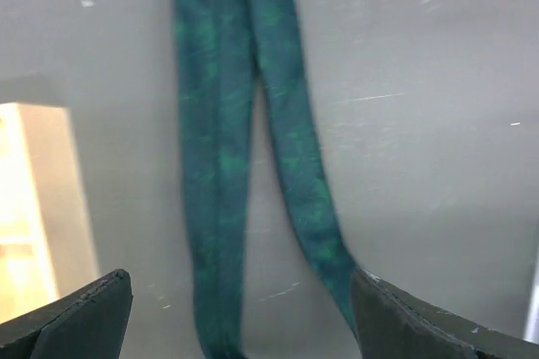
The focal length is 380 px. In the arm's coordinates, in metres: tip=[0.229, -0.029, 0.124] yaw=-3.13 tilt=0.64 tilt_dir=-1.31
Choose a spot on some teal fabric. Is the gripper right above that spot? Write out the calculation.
Teal fabric: at (232, 42)
Where the gripper would land: (271, 217)
Error right in the picture: about -0.024 m
Error up in the picture: about 0.110 m
Picture right, in the arm's axes = (cos(yaw), sin(yaw)) = (cos(-3.13), sin(-3.13)) = (-1.000, -0.012)
Picture up, in the arm's axes = (-sin(yaw), cos(yaw)) = (0.012, -1.000)
Move = error right * picture right + error up * picture up = -0.024 * (-1.000, -0.012) + 0.110 * (0.012, -1.000) = (0.025, -0.110) m
Target = tip + move = (0.229, -0.029) + (0.025, -0.110) = (0.254, -0.139) m
Distance to move = sqrt(0.025^2 + (-0.110)^2) = 0.113 m
Lined up (within 0.02 m)? 0.113 >= 0.02, so no
